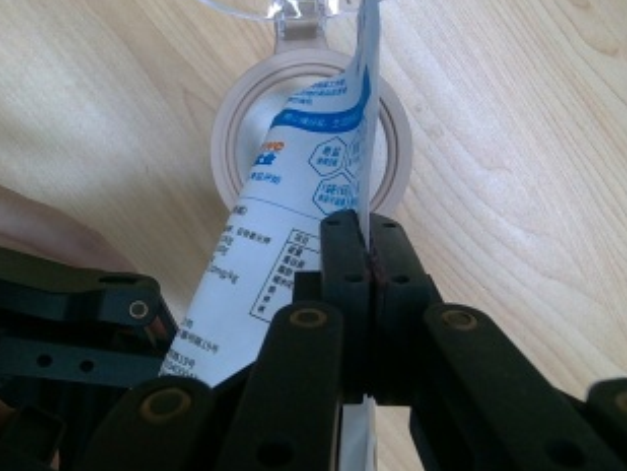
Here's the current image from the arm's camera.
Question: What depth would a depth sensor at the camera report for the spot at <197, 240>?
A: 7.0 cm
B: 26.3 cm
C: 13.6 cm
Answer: B

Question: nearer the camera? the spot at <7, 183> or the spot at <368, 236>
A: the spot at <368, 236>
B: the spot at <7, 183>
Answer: A

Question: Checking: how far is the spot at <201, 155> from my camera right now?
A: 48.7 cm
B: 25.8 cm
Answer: B

